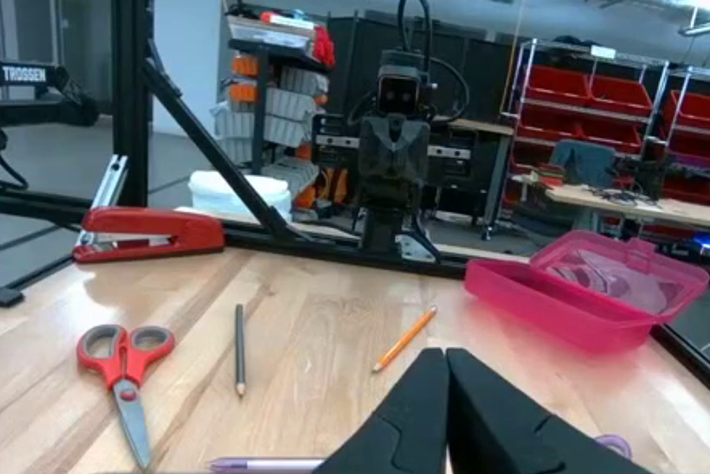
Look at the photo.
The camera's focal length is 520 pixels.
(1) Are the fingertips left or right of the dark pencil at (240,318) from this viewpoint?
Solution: Right
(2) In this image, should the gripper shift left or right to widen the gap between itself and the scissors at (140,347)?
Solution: Right
